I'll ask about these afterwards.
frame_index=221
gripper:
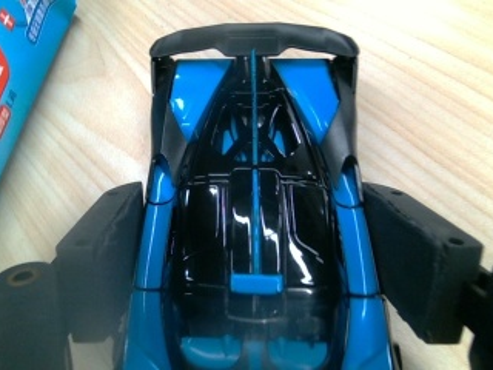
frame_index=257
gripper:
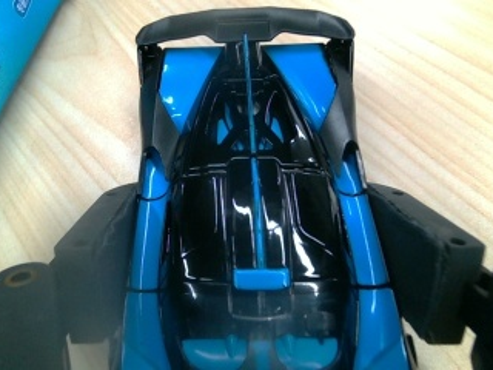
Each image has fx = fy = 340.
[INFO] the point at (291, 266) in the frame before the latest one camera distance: 77 millimetres.
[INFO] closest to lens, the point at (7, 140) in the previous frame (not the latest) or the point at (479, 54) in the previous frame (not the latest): The point at (7, 140) in the previous frame (not the latest).
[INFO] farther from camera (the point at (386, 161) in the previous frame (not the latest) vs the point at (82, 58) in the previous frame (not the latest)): The point at (82, 58) in the previous frame (not the latest).
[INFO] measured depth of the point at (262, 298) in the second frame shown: 72 millimetres.
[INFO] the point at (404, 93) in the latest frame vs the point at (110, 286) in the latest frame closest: The point at (110, 286) in the latest frame.
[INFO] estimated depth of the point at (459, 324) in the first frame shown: 69 millimetres.
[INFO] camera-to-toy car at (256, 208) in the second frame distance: 77 millimetres.
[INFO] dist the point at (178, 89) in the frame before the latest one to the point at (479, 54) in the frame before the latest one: 137 millimetres.
